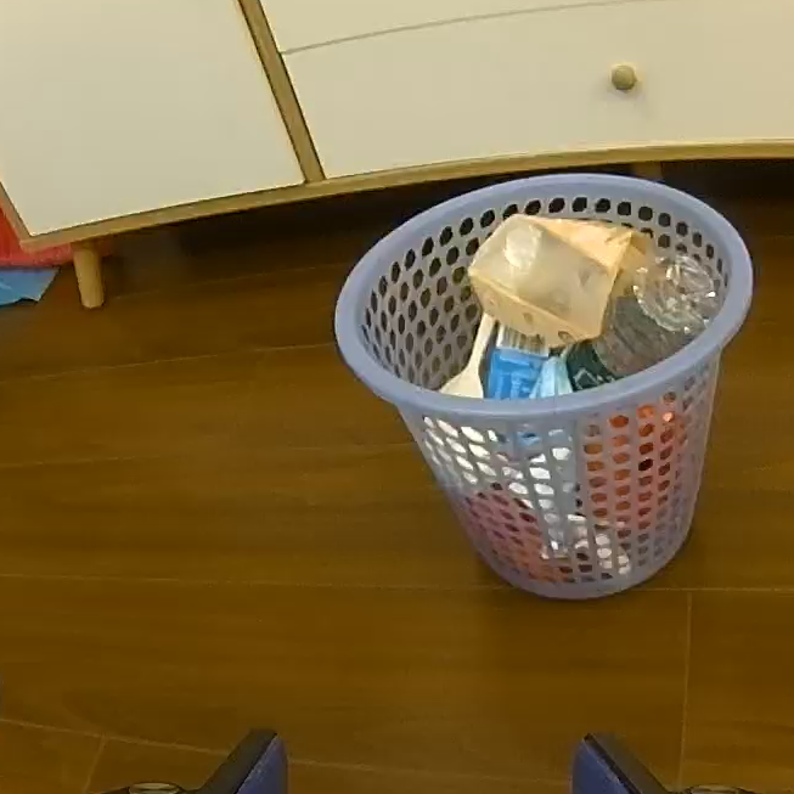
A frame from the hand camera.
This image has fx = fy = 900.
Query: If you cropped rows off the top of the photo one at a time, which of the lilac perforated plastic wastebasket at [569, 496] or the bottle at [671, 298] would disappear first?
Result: The bottle.
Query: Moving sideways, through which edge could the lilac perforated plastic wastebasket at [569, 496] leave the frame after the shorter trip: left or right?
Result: Right.
